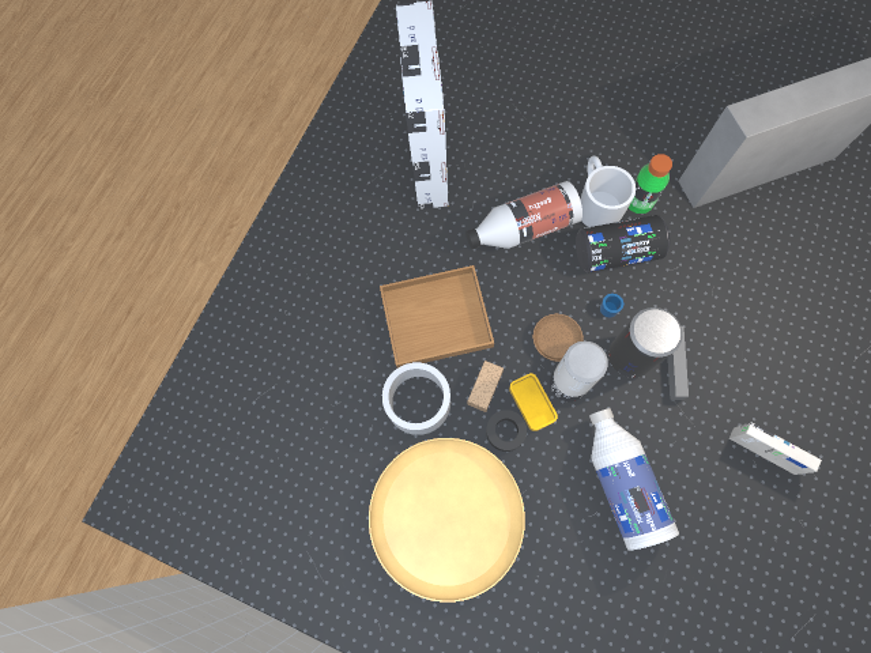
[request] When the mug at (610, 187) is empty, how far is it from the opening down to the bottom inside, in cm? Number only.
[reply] 6.3
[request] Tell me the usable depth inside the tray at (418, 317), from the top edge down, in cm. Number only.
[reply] 1.8
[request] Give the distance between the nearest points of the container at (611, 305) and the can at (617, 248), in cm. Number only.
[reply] 3.9
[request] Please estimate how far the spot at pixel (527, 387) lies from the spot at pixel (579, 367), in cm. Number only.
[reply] 14.0
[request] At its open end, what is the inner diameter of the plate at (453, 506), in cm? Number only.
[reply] 20.3
